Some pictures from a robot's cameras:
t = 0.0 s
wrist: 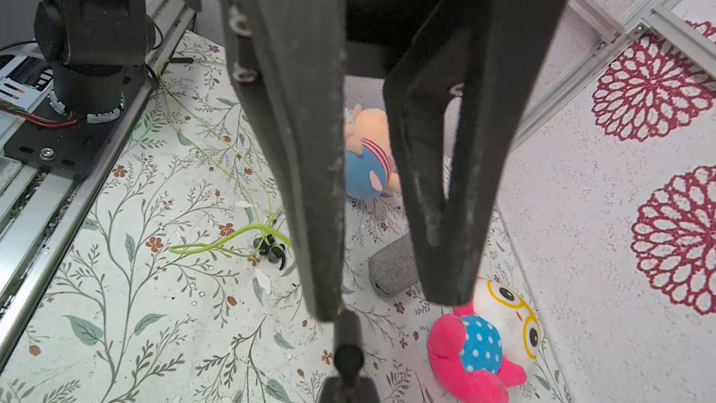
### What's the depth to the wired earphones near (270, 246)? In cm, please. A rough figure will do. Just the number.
43

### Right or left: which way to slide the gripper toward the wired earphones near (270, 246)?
left

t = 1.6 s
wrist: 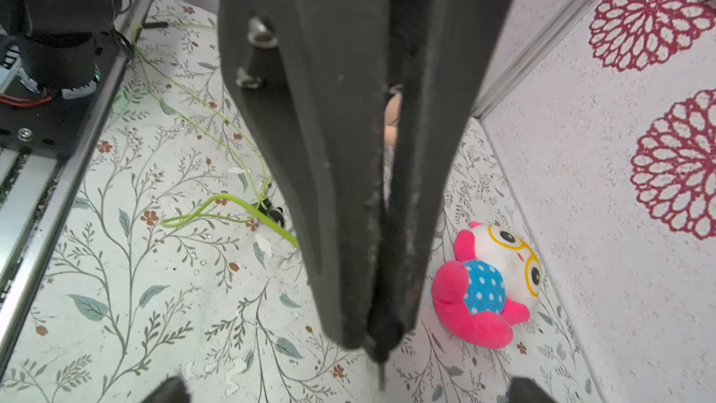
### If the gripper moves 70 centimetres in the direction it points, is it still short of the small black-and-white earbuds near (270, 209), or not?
No.

